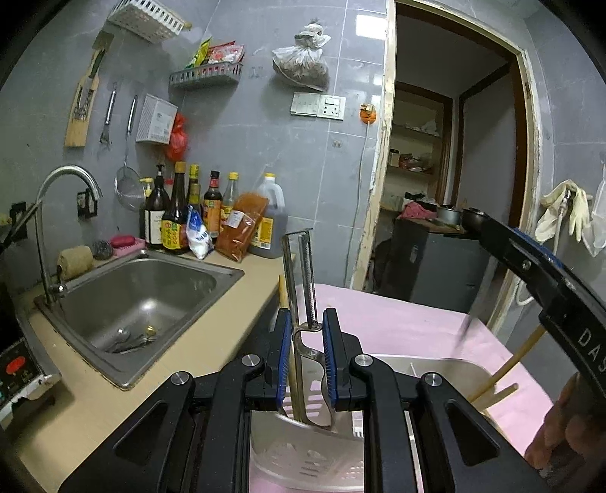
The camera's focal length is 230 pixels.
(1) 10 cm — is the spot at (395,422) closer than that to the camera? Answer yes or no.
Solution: Yes.
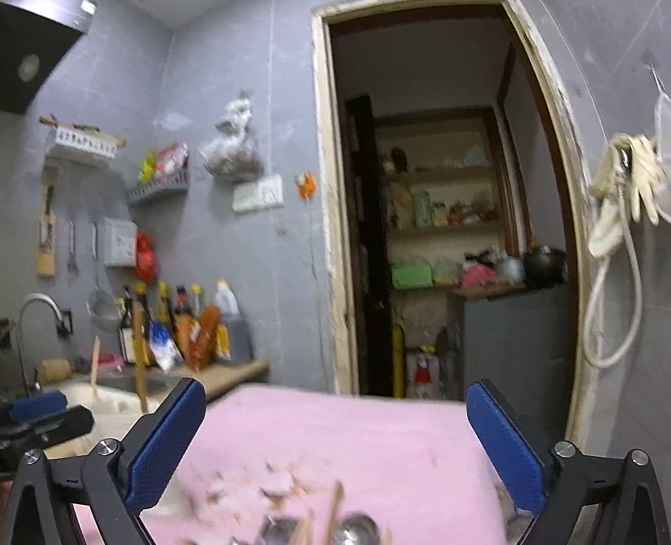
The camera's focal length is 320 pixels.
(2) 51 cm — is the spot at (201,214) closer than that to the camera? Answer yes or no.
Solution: No.
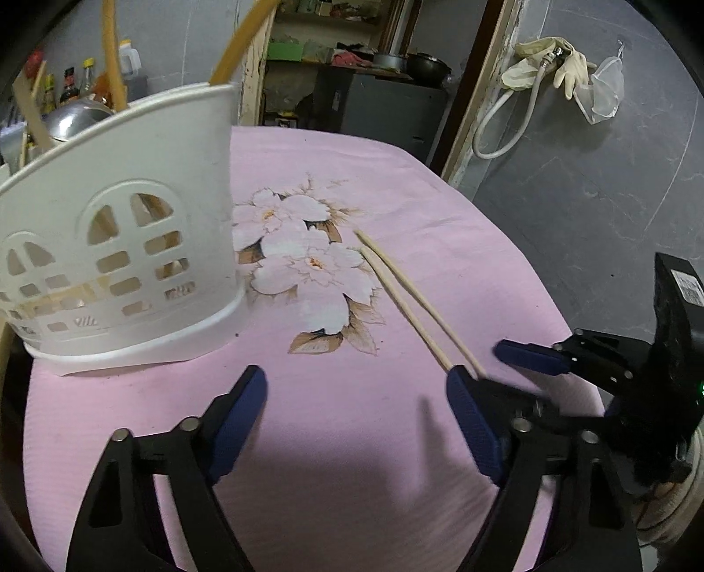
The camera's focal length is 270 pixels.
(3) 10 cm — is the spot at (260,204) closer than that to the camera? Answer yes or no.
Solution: No.
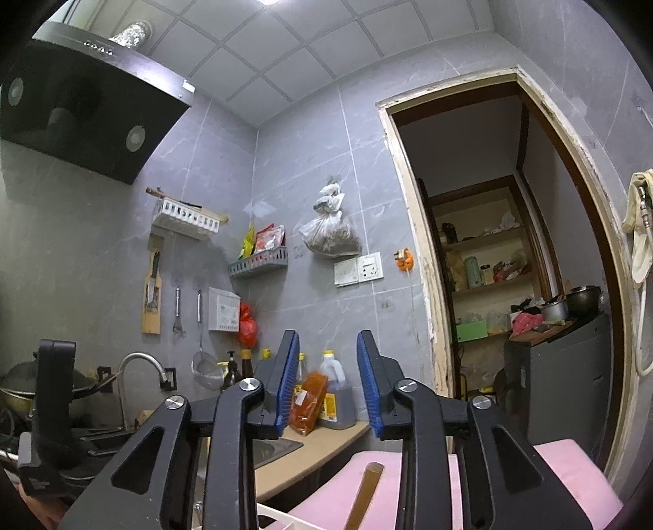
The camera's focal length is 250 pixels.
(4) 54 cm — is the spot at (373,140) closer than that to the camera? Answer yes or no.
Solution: No.
